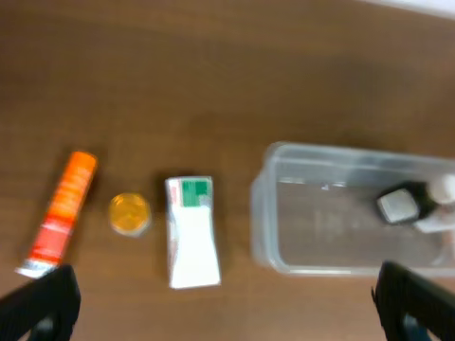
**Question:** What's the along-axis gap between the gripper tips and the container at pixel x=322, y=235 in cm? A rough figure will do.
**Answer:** Around 26 cm.

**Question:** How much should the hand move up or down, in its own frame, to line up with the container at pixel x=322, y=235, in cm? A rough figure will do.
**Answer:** 18 cm down.

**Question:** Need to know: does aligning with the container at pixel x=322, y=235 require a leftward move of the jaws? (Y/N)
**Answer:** N.

